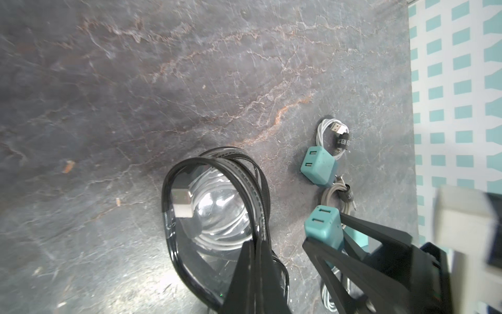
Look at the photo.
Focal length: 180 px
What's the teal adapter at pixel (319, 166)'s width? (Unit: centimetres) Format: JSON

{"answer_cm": 5}

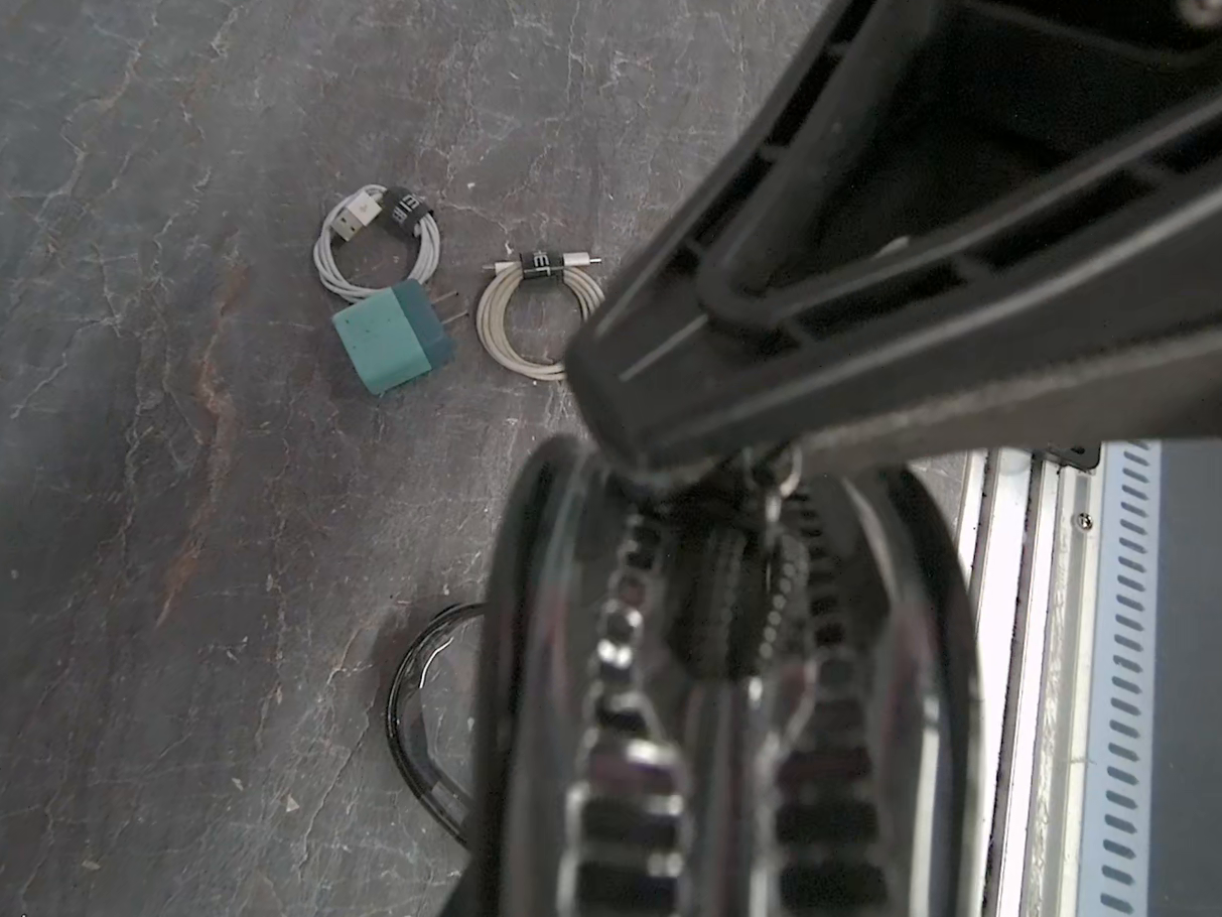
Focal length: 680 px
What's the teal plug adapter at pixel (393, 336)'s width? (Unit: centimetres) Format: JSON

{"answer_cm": 5}

